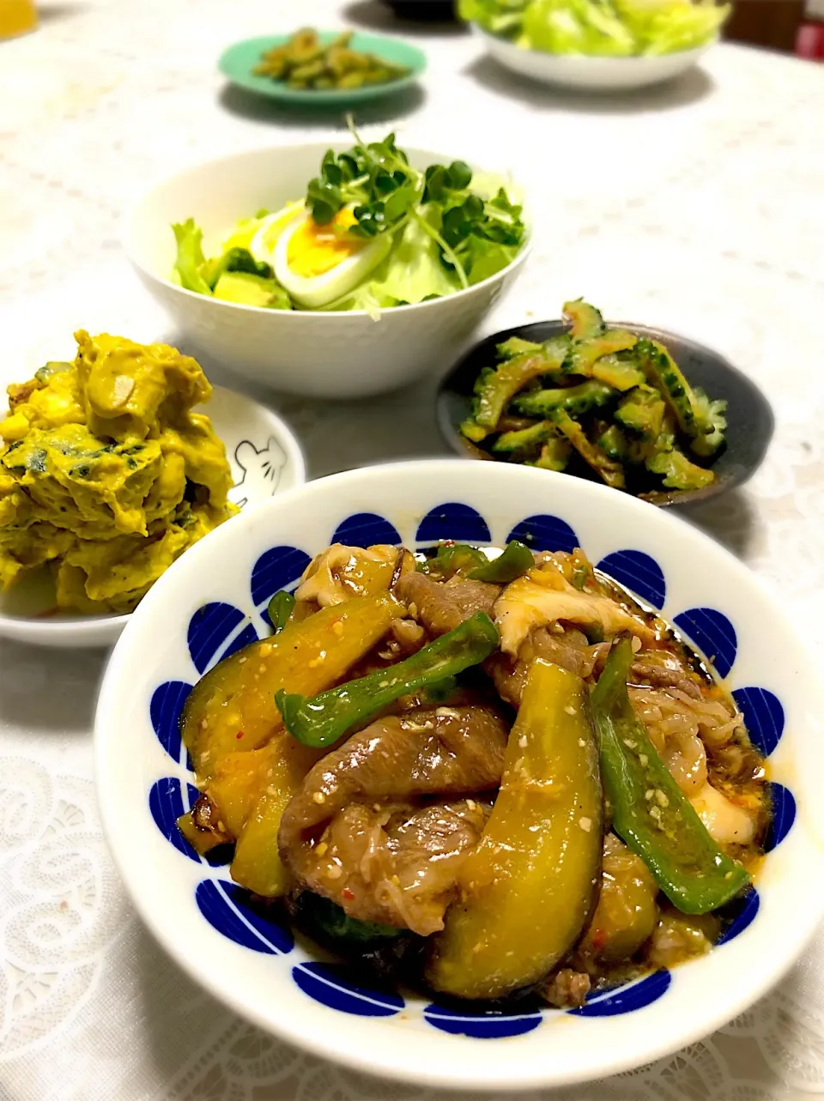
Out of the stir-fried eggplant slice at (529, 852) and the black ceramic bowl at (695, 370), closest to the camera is the stir-fried eggplant slice.
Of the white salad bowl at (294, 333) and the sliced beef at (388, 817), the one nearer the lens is the sliced beef.
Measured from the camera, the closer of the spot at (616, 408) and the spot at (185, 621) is the spot at (185, 621).
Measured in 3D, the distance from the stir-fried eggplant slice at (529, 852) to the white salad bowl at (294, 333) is 205 mm.
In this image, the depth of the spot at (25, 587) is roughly 385 mm.
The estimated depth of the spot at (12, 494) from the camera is 362 mm.
